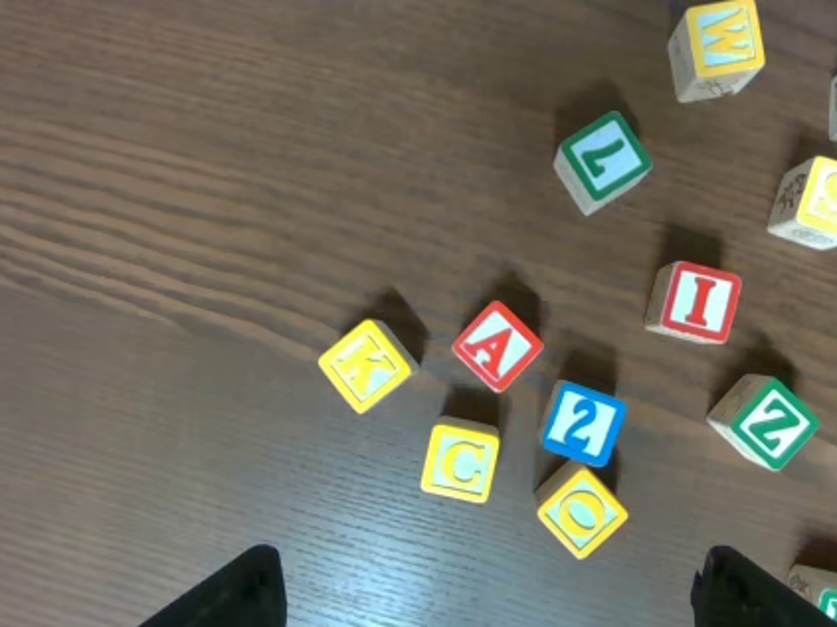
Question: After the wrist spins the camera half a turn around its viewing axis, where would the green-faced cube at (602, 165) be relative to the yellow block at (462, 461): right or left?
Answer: left

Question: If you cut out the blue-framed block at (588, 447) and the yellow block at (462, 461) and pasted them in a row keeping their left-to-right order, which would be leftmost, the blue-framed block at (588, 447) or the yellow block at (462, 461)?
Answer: the yellow block

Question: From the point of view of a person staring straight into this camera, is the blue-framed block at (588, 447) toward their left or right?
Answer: left

